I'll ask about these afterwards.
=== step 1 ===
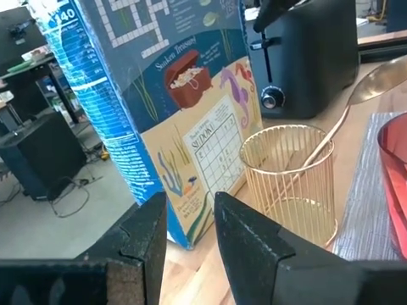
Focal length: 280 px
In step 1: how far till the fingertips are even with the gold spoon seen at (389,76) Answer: 9.3 cm
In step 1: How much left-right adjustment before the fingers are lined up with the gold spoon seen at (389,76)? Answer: 13.9 cm to the right
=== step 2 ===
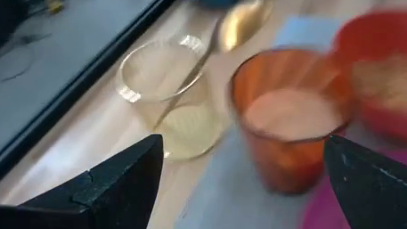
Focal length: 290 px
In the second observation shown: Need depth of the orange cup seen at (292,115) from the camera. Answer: 23.4 cm
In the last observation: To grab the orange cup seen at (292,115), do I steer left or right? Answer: right
